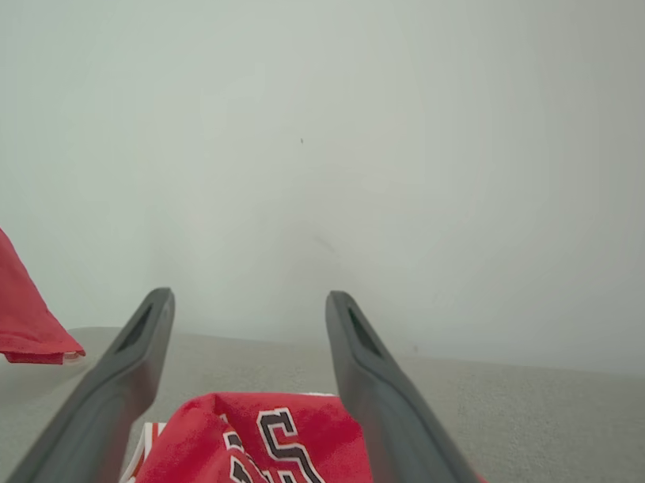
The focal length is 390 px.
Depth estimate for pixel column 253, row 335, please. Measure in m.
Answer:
0.693 meters.
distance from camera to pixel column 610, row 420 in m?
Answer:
0.325 meters.
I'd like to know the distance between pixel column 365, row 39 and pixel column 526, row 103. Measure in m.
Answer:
0.206 meters.
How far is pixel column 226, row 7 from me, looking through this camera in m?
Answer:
0.543 meters.
